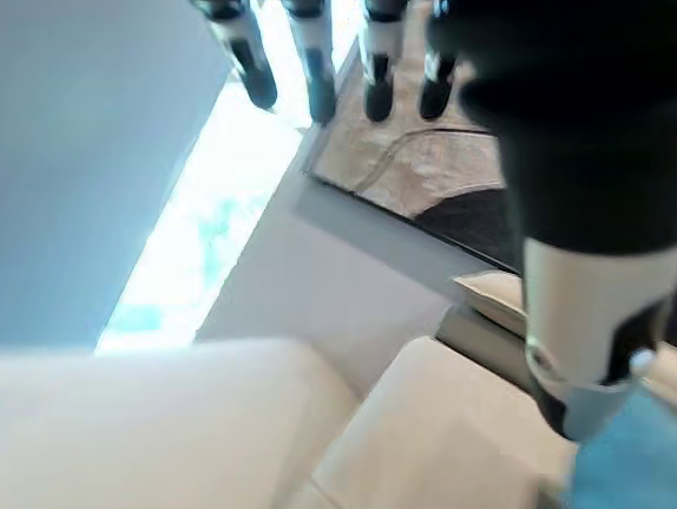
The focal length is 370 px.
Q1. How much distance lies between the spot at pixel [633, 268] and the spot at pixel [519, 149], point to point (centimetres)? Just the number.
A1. 3.4

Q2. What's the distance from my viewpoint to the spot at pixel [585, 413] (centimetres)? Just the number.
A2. 10.5

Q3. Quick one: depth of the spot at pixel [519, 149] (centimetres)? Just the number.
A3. 6.1

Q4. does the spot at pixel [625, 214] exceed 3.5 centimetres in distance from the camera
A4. yes

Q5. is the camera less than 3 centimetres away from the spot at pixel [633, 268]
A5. no

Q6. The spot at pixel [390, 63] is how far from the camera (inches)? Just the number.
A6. 5.5

